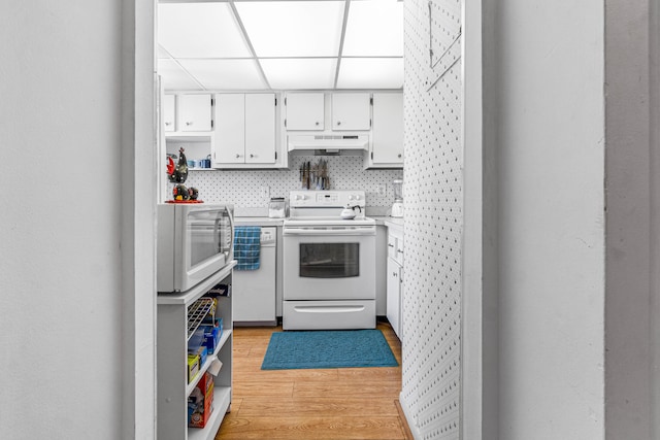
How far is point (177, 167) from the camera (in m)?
1.585
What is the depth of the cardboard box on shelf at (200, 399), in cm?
161.1
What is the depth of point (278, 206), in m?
3.818
